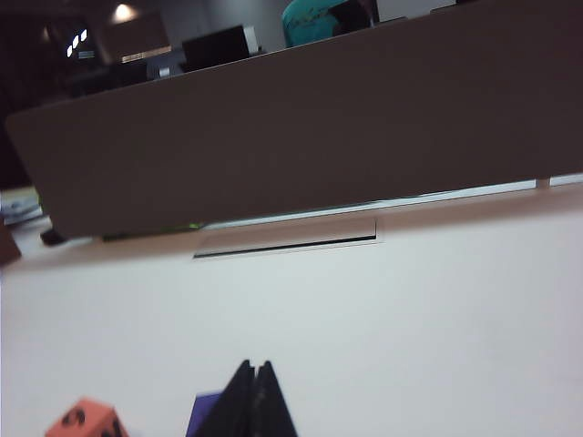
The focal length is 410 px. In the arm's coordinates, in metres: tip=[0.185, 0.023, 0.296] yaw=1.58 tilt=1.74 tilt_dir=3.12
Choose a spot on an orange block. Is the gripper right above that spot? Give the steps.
Orange block: pixel (87, 422)
Spot straight below the gripper: below the image
Offset right in the image ≈ -0.253 m
Offset up in the image ≈ 0.231 m
Image right, in the arm's axes = (cos(yaw), sin(yaw)) = (cos(1.58), sin(1.58)) = (-0.009, 1.000)
Image up, in the arm's axes = (-sin(yaw), cos(yaw)) = (-1.000, -0.009)
Move = offset right × image right + offset up × image up = -0.253 × (-0.009, 1.000) + 0.231 × (-1.000, -0.009) = (-0.229, -0.255) m
Target = tip + move = (0.185, 0.023) + (-0.229, -0.255) = (-0.044, -0.232) m
Distance to move = √((-0.229)² + (-0.255)²) = 0.343 m
Lined up (within 0.02 m)? 0.343 ≥ 0.02, so no
